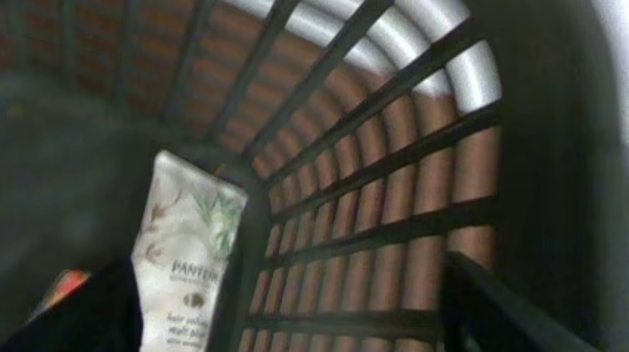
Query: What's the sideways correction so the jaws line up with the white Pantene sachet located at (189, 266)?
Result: 6.1 centimetres to the left
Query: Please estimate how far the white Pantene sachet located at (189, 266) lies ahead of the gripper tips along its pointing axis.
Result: 14.3 centimetres
